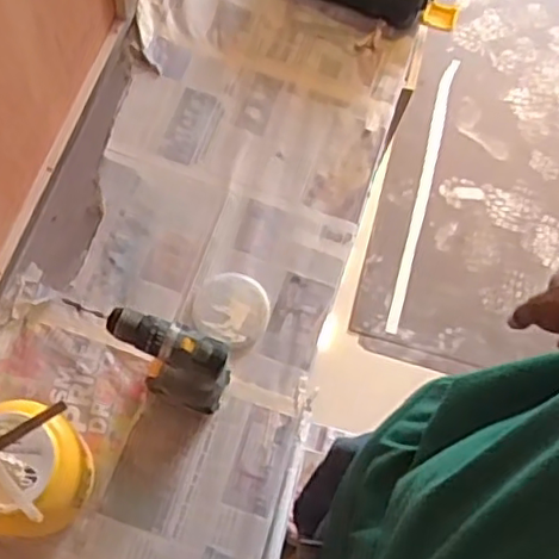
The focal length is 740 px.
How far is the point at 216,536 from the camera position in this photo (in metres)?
1.053

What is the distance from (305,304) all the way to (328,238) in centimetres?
11.8

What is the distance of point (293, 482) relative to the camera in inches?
49.53

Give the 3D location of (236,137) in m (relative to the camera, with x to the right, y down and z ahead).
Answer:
(-0.075, -0.242, 1.264)

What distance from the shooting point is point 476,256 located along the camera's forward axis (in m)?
2.028

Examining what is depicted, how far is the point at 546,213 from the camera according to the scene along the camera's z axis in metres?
2.060

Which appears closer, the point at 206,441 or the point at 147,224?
the point at 206,441

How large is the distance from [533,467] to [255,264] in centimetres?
87.6

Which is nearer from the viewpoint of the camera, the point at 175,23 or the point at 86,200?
the point at 86,200

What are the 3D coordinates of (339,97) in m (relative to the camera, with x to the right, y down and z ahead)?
(0.101, -0.318, 1.308)

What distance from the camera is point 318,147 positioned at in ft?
4.188

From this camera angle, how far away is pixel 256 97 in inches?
51.33

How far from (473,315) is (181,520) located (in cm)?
114.7

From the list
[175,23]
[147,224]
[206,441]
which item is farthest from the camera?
[175,23]

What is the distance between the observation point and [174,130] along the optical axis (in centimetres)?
127.0

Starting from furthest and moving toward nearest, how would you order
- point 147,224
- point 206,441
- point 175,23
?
1. point 175,23
2. point 147,224
3. point 206,441

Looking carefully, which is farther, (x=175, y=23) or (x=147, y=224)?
(x=175, y=23)

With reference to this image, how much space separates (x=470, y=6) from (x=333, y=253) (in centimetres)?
135.1

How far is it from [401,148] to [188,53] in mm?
953

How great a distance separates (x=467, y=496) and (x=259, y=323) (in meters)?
0.786

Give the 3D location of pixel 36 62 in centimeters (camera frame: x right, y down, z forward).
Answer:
(-34.5, -30.7, 102.6)

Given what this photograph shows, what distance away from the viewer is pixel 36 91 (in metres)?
1.059

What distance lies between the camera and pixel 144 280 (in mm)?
1167
